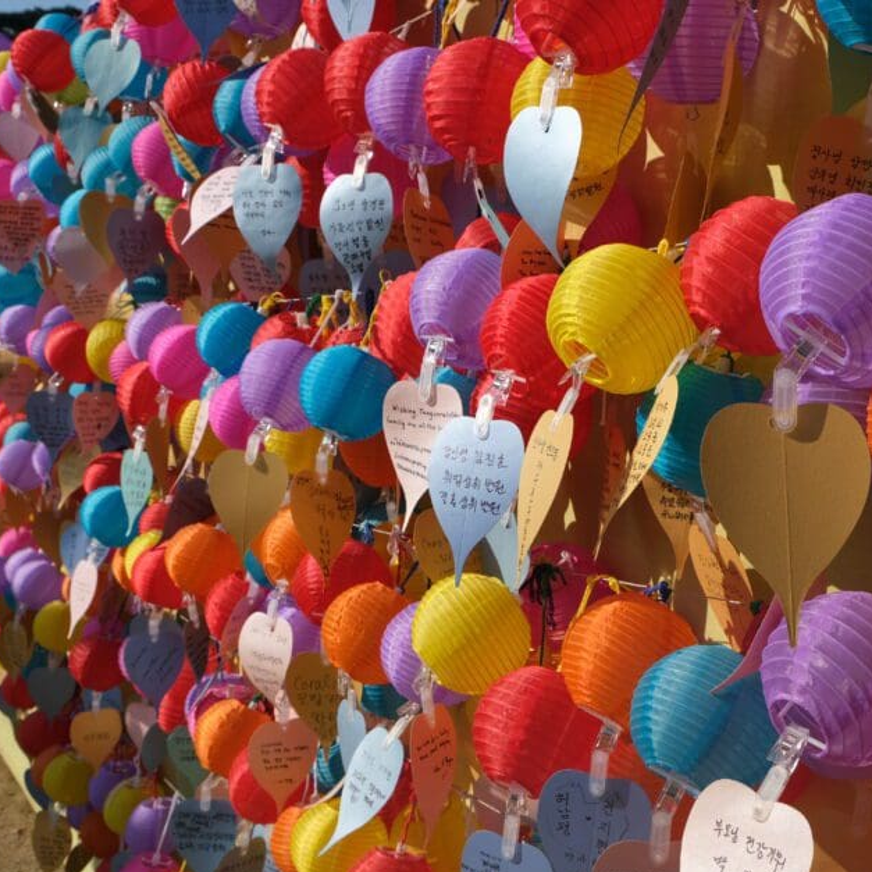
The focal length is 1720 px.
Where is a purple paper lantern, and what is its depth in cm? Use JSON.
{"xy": [858, 288], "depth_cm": 80.9}
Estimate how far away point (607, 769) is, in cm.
103.3
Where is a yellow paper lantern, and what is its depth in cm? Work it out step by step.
Position in the image: (620, 316)
Edges: (591, 251), (650, 388)
Span in pixels = sqrt((650 - 591)^2 + (388 - 251)^2) = 149 px
Real span ≈ 8.5 cm
Distance from the camera = focal length * real span / span in pixels = 1720 * 8.5 / 149 = 98.1 cm
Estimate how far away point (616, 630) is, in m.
1.034
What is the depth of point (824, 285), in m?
0.813
